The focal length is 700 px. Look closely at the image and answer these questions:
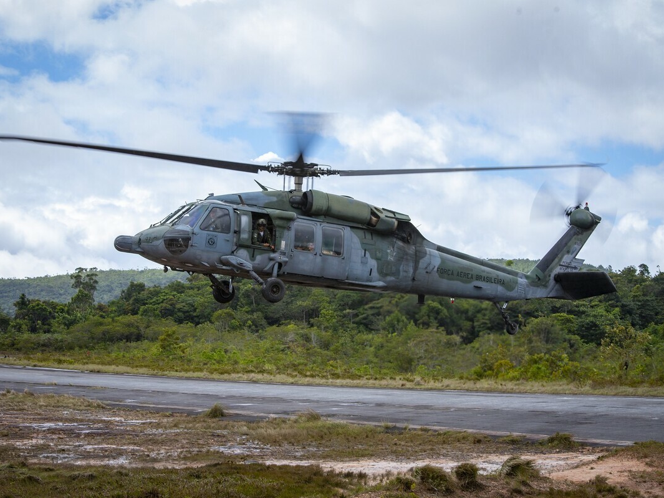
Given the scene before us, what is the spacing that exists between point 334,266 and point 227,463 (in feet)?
32.3

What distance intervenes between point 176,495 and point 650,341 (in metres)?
42.7

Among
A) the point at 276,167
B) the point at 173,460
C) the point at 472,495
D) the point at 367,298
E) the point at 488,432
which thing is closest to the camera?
the point at 472,495

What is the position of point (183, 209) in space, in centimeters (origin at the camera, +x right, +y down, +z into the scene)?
(-401, -106, 1883)

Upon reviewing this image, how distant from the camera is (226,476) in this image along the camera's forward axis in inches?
368

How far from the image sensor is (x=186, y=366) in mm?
45558

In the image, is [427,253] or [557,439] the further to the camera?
[427,253]

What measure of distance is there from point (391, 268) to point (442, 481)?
1255 cm

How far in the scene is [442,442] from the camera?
44.7 ft

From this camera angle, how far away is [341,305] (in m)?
63.6

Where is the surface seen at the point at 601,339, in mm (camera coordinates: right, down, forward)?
(17108, 5769, 44164)

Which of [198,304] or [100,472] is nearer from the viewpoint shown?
[100,472]

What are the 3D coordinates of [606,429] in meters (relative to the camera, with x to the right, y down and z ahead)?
(5.93, 3.89, 15.06)

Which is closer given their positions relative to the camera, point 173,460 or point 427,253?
point 173,460

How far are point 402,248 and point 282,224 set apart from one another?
4.25 meters

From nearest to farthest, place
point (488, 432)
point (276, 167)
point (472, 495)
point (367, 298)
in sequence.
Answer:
point (472, 495) < point (488, 432) < point (276, 167) < point (367, 298)

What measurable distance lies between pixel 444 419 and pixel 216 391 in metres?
12.1

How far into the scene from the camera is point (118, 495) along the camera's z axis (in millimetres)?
8147

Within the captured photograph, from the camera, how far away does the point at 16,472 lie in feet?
30.9

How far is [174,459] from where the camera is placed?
445 inches

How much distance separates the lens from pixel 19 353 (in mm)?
58738

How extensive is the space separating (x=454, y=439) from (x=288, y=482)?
5608 millimetres

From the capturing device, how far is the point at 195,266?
60.3ft
